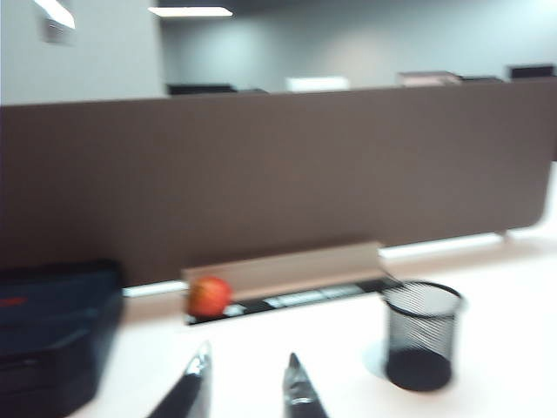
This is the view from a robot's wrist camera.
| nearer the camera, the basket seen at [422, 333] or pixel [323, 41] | the basket seen at [422, 333] |
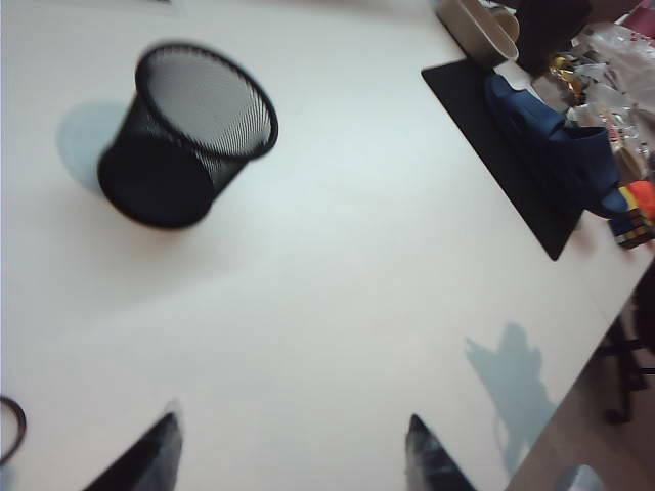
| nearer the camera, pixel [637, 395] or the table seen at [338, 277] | the table seen at [338, 277] |
